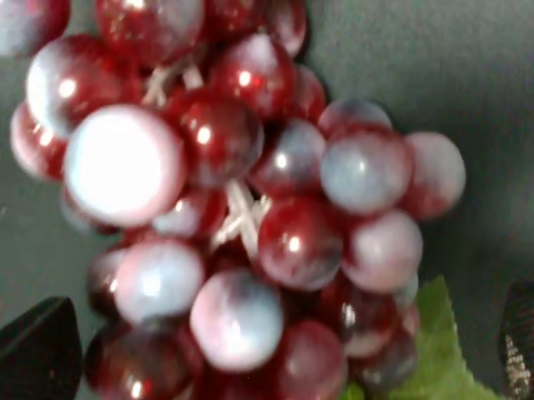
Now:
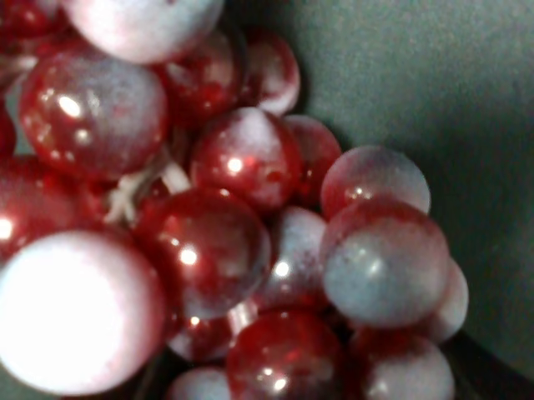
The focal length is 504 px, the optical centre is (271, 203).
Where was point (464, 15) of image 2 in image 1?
out of view
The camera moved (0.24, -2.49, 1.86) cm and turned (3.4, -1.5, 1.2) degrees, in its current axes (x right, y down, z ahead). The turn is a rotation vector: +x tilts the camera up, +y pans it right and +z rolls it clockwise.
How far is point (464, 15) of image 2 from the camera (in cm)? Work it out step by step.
In image 1: out of view, so can't triangulate
Depth by eye ≈ 11.3 cm
